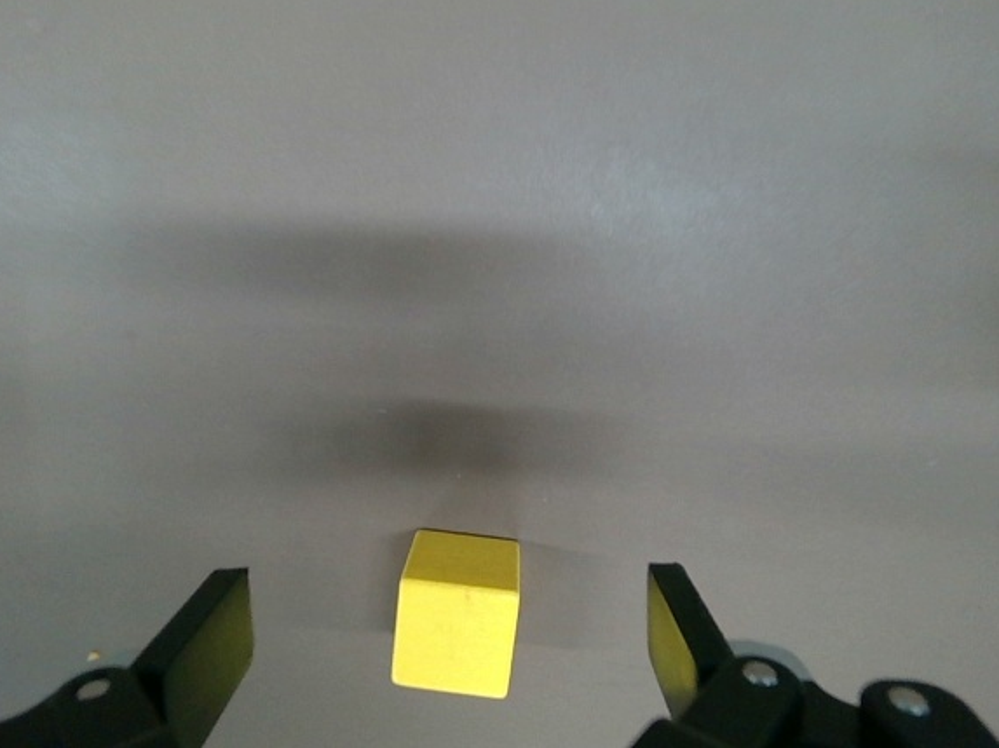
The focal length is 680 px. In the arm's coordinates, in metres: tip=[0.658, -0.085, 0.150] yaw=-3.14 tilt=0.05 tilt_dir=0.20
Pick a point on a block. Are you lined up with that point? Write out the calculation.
Block: pixel (457, 614)
Spot straight below the gripper: (484, 419)
Error right in the image ≈ -0.009 m
Error up in the image ≈ -0.071 m
Image right, in the arm's axes = (cos(yaw), sin(yaw)) = (cos(-3.14), sin(-3.14)) = (-1.000, -0.002)
Image up, in the arm's axes = (-sin(yaw), cos(yaw)) = (0.002, -1.000)
Move = error right × image right + error up × image up = -0.009 × (-1.000, -0.002) + (-0.071) × (0.002, -1.000) = (0.009, 0.071) m
Goal = tip + move = (0.658, -0.085) + (0.009, 0.071) = (0.667, -0.014) m
Distance to move = √(0.009² + 0.071²) = 0.072 m
Lined up (within 0.02 m)? 0.072 ≥ 0.02, so no
